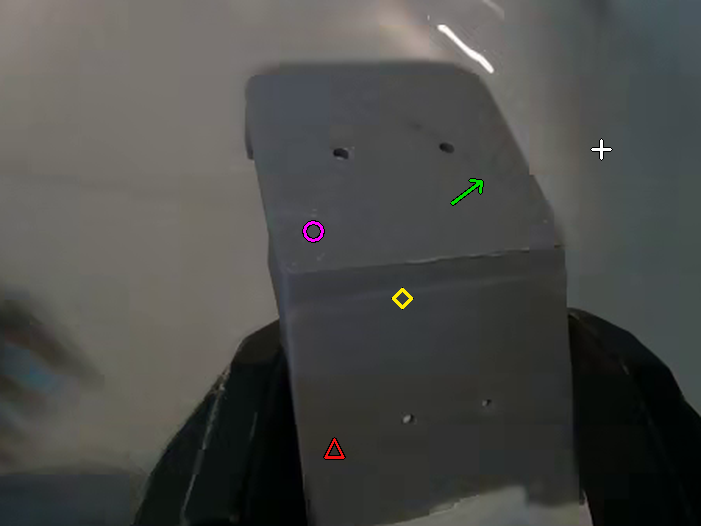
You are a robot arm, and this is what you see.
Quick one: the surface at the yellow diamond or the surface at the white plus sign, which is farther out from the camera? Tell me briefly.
The surface at the white plus sign sits farther back.
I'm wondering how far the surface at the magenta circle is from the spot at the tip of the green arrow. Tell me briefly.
About 2.8 centimetres.
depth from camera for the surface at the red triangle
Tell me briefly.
The camera is 8.5 centimetres from the surface at the red triangle.
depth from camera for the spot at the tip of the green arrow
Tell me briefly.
9.6 centimetres or so.
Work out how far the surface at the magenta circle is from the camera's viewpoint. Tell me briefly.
8.5 centimetres from the camera.
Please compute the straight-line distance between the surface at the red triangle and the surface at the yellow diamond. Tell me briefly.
Looks like 2.2 centimetres.
